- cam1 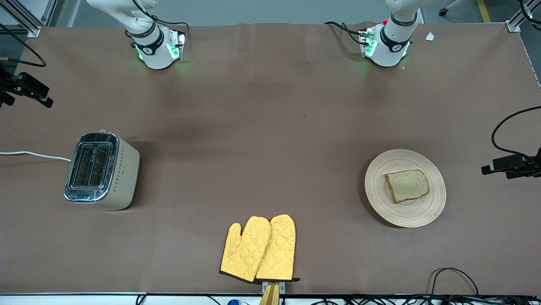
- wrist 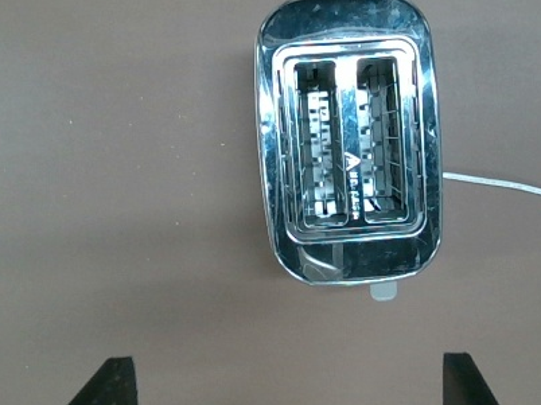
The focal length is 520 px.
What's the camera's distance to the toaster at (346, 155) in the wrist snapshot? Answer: I'd estimate 17.2 inches.
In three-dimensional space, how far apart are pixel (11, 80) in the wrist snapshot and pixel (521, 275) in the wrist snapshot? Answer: 25.6 inches
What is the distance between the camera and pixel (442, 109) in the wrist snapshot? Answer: 23.3 inches or so.
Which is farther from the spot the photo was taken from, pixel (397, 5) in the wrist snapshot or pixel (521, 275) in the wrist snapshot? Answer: My answer is pixel (521, 275) in the wrist snapshot.
